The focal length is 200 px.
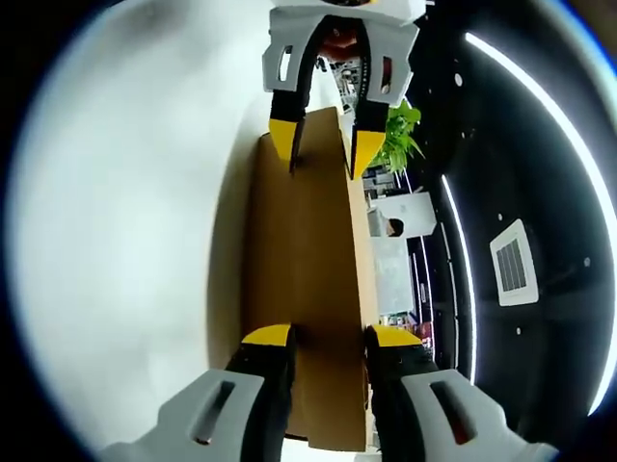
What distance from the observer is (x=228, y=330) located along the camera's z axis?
0.432ft

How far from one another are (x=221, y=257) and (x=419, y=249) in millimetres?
5615

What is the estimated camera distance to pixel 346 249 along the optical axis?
124 mm

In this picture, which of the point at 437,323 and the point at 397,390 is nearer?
the point at 397,390

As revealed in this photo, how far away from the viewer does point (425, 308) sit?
483.7cm

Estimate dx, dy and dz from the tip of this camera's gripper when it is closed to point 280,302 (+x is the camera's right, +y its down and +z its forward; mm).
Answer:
(-39, -10, 0)

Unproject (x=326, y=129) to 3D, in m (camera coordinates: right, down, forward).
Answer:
(0.004, -0.095, 0.166)

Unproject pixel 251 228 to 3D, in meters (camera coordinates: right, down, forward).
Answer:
(-0.063, -0.006, 0.172)

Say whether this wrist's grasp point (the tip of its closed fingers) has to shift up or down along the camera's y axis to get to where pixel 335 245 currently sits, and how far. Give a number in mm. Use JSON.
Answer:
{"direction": "up", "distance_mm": 49}

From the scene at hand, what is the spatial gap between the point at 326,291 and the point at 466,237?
4.322 metres

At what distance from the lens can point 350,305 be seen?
0.370 feet

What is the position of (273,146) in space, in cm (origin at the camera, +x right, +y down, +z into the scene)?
(-5.2, -9.4, 19.8)

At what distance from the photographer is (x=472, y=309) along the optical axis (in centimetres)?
300.6

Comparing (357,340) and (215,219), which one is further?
(215,219)

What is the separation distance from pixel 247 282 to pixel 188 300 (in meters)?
0.057

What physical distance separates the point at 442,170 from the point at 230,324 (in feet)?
15.846

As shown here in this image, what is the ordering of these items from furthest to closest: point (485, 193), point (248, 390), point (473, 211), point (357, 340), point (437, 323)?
point (437, 323)
point (473, 211)
point (485, 193)
point (357, 340)
point (248, 390)

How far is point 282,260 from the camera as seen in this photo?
5.42 inches

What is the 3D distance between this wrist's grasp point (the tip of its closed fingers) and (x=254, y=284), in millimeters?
70

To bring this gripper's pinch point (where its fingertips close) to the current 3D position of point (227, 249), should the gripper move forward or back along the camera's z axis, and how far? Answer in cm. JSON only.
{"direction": "forward", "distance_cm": 2.1}

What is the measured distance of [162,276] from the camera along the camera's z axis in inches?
3.54

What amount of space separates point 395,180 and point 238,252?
18.026 ft

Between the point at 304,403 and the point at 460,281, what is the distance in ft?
15.992

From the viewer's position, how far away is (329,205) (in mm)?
138

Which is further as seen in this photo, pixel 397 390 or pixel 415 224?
pixel 415 224

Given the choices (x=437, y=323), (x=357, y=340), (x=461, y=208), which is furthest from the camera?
(x=437, y=323)

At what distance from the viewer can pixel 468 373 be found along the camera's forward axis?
276.6 centimetres
